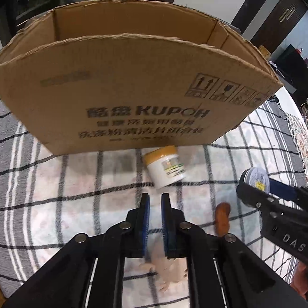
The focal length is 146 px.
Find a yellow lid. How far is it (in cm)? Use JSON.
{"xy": [161, 154], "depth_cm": 16.2}
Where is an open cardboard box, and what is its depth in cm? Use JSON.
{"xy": [120, 95], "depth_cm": 8.7}
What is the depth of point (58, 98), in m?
0.073
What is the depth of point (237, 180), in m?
0.213
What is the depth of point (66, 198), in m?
0.152
